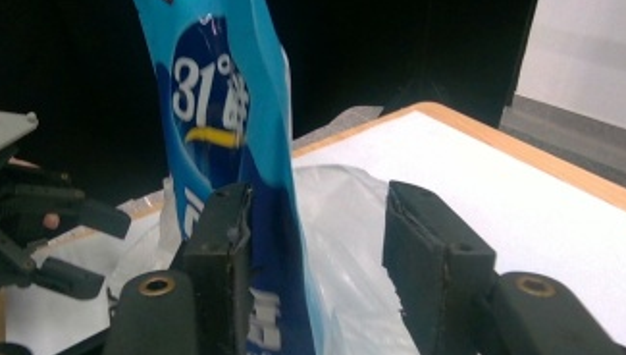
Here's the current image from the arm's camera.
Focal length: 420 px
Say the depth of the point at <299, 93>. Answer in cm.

140

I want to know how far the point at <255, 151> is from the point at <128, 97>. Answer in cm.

109

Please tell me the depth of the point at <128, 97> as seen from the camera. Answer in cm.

109

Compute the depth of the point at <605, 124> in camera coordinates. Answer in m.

1.60

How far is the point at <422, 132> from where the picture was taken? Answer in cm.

52

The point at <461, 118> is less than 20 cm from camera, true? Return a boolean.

False

